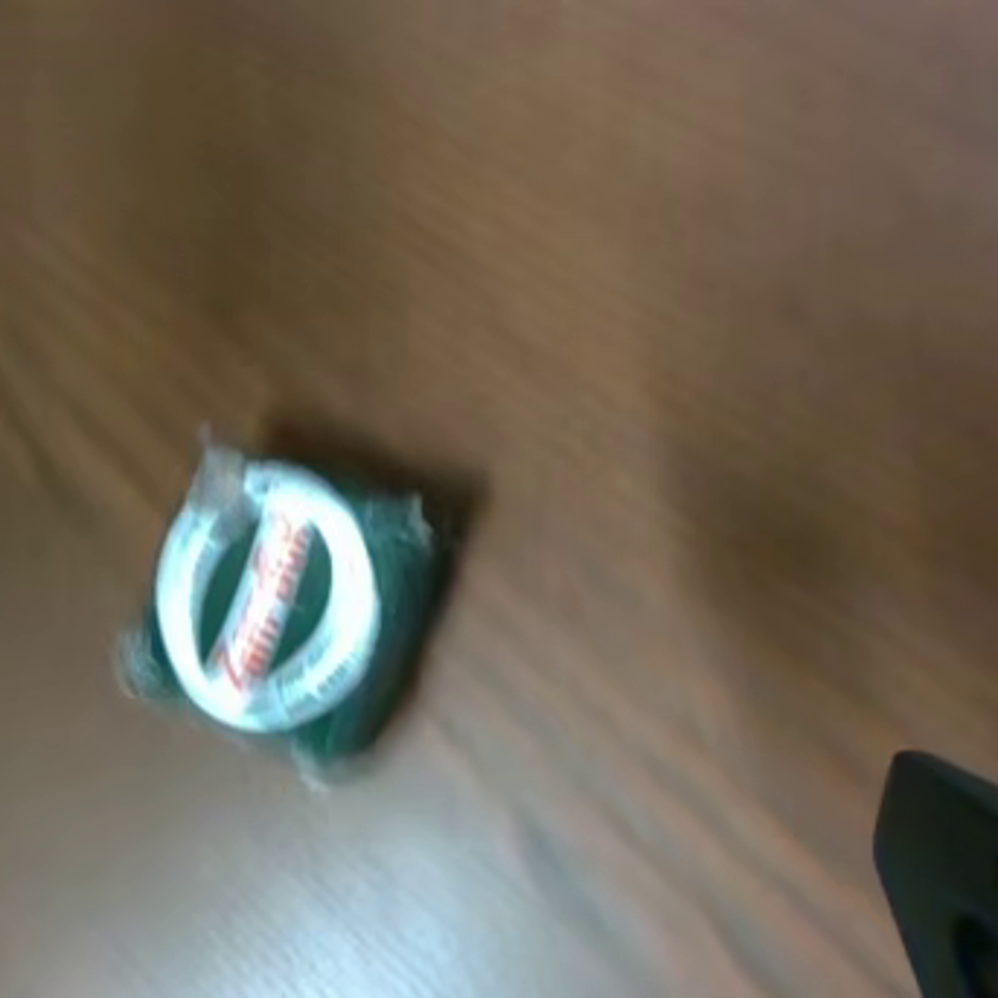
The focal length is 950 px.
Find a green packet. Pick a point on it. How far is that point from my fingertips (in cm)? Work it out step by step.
Where the fingertips would meet: at (364, 866), depth: about 9.5 cm
Green packet: at (301, 568), depth: about 21.6 cm
Forward = object depth - fingertip depth = 21.6 - 9.5 = 12.1 cm
Right of the fingertips: about -1.5 cm
Down from the fingertips: about -2.4 cm
Distance = sqrt(forward^2 + right^2 + down^2) = sqrt(12.1^2 + (-1.5)^2 + (-2.4)^2) = 12.4 cm
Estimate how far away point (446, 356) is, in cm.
24.1
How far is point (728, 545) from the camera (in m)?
0.208
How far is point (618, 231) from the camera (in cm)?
23.0
